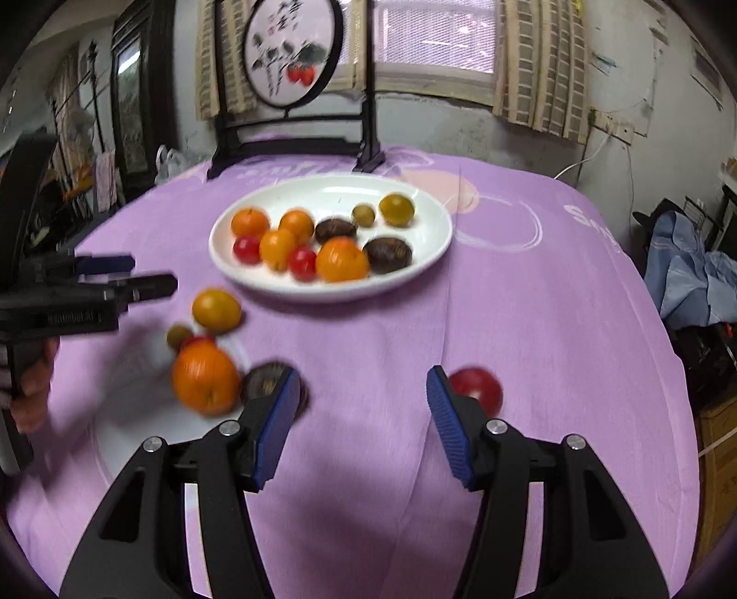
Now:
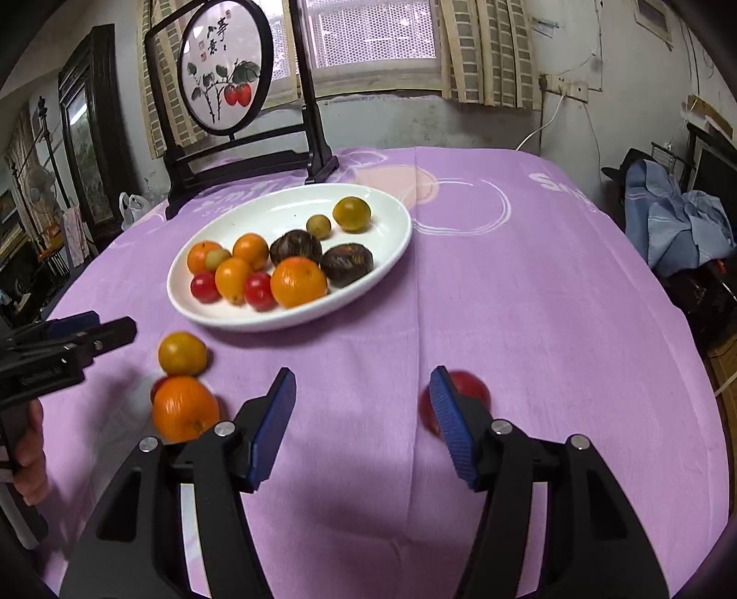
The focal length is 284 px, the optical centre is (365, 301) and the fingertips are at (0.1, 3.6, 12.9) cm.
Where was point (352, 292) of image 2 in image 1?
[390, 281]
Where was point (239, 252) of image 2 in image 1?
[287, 224]
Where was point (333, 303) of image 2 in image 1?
[371, 288]
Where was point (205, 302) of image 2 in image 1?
[245, 264]
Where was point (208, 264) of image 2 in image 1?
[253, 230]
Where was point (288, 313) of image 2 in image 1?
[327, 289]
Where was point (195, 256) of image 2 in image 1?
[240, 220]
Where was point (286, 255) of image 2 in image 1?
[333, 236]
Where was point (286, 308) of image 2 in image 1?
[327, 284]
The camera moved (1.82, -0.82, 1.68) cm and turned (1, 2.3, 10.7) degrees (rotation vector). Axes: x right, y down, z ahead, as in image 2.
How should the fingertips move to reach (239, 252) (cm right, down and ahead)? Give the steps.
In image 1: (287, 224)
Lens distortion: too large to triangulate
Depth ≈ 24.7 cm
Right of the camera ≈ -11.8 cm
Down from the camera ≈ -4.6 cm
Offset = (right, down, depth) − fingertips = (-11.8, -4.6, 24.7) − (0.1, 3.6, 12.9) = (-11.9, -8.2, 11.8) cm
Between the fingers? no
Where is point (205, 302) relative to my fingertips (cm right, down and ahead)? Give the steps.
In image 1: (245, 264)
Lens distortion: too large to triangulate
Depth ≈ 23.4 cm
Right of the camera ≈ -14.8 cm
Down from the camera ≈ 0.1 cm
Offset = (right, down, depth) − fingertips = (-14.8, 0.1, 23.4) − (0.1, 3.6, 12.9) = (-14.9, -3.5, 10.5) cm
Between the fingers? no
